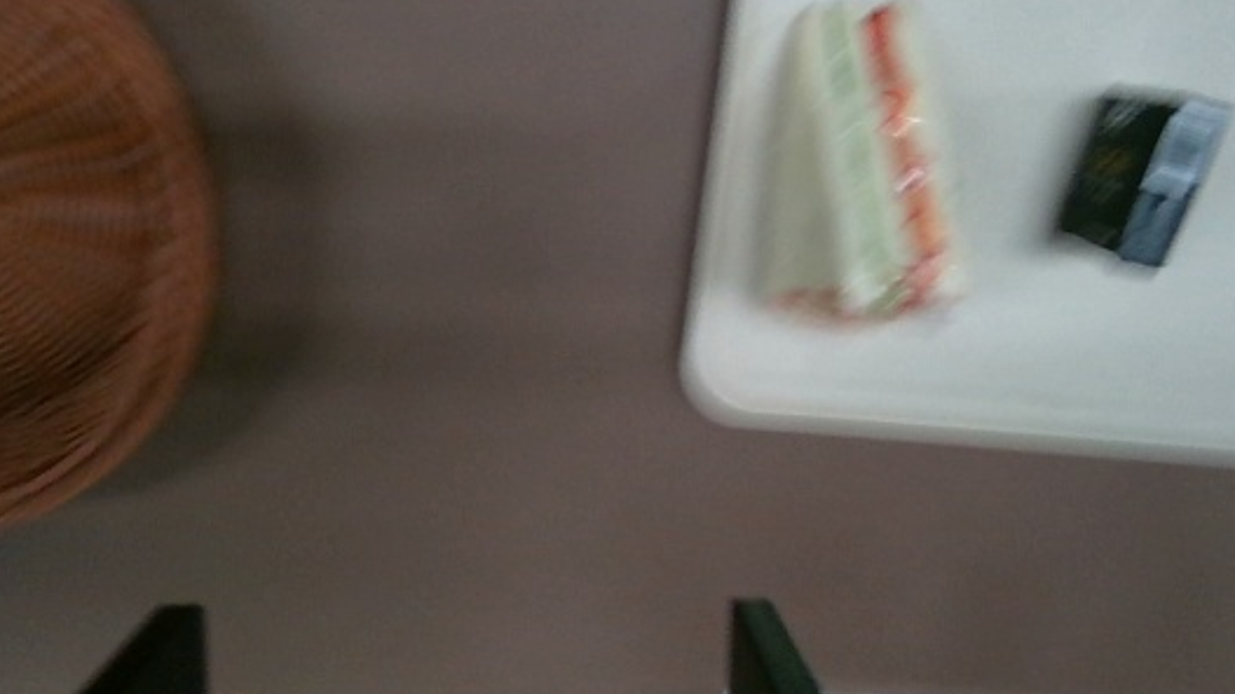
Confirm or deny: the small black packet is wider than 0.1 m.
nope
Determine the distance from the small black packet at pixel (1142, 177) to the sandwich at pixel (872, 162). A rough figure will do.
approx. 0.12 m
